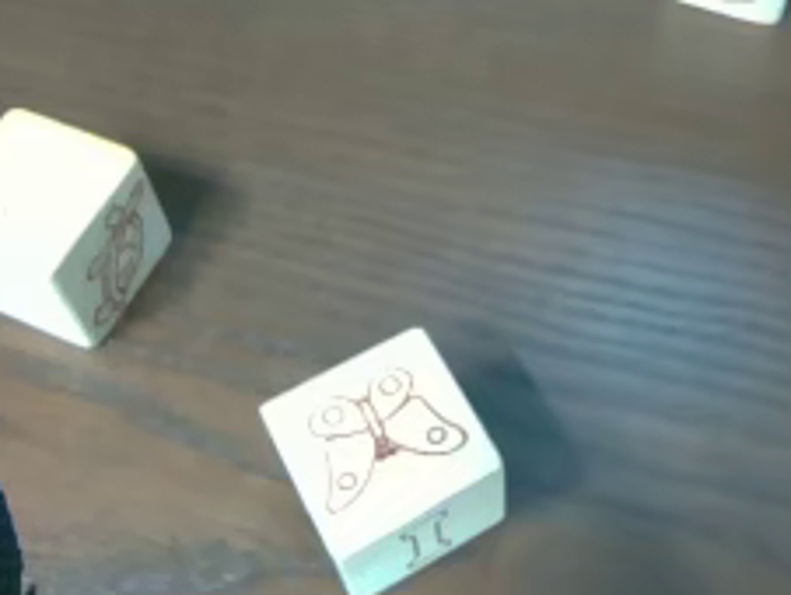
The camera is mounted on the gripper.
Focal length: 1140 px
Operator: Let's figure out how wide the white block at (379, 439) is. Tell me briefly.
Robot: The breadth of the white block at (379, 439) is about 1.2 in.
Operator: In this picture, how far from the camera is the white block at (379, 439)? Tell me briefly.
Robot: From the lens, the white block at (379, 439) is about 7.2 in away.
